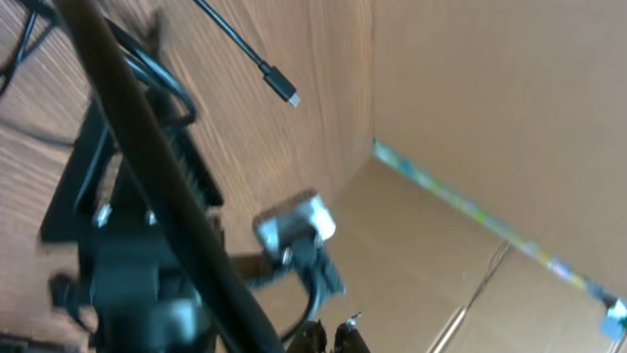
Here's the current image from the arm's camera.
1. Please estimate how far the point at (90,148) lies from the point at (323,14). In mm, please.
551
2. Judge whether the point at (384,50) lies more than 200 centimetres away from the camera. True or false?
False.
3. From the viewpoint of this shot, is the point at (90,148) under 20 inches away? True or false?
True.
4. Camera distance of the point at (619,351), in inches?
34.8
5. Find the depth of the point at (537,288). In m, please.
0.975
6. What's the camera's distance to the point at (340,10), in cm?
69.7
